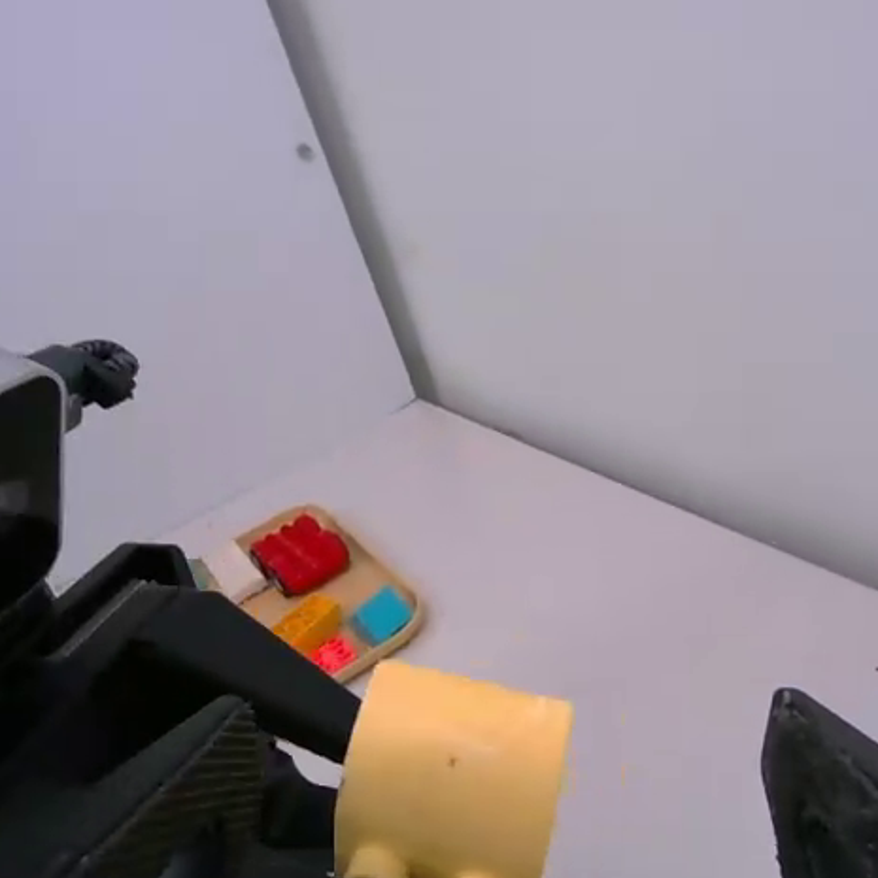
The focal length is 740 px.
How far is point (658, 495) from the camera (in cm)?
62.5
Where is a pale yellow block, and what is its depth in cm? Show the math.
Pixel: (452, 782)
Opposite edges: (345, 769), (554, 817)
Apparent size = sqrt((554 - 345)^2 + (817 - 769)^2) = 214 px
Physical size: about 3.1 cm
Depth = focal length * physical size / apparent size = 740 * 3.1 / 214 = 10.7 cm
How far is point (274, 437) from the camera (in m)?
0.82
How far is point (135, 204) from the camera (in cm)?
68.7
